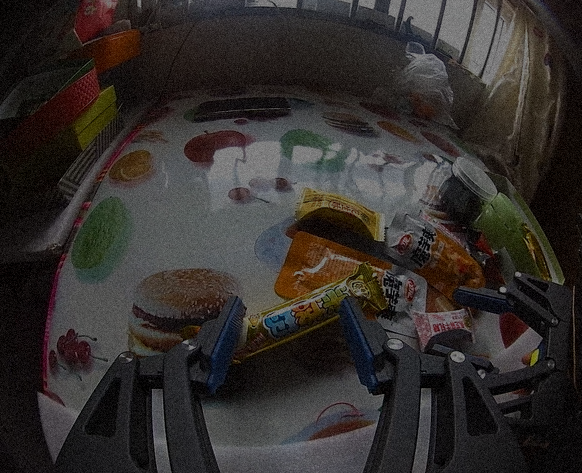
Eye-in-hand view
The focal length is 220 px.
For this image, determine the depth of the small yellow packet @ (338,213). 18.1 centimeters.
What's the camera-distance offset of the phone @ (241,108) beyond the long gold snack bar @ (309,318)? 19.1 centimeters.
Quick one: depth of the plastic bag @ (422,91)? 37.3 centimeters.
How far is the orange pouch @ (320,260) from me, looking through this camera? 16.7 centimeters.
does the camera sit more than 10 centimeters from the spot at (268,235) Yep.
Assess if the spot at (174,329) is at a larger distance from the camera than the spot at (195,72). Nope.
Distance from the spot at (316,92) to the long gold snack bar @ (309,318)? 50.5 centimeters.
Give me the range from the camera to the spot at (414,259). 17.4 centimeters.
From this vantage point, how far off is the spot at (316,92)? 43.2 centimeters.
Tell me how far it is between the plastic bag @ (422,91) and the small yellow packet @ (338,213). 48.3 centimeters.
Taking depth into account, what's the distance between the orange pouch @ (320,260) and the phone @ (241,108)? 29.8 centimeters.
